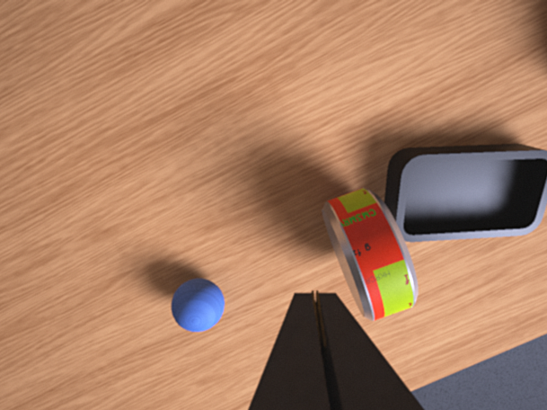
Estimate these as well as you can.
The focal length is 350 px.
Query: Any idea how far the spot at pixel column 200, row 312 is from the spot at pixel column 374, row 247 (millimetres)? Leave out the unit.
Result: 132
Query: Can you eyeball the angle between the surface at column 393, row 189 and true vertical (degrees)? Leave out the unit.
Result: 0
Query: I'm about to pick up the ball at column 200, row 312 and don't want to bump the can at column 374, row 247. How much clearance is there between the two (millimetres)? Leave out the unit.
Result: 93
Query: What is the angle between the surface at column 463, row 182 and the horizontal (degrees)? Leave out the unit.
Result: 0
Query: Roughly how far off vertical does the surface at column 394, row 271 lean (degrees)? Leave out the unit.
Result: 76
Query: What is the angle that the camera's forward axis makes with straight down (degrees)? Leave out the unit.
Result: 21
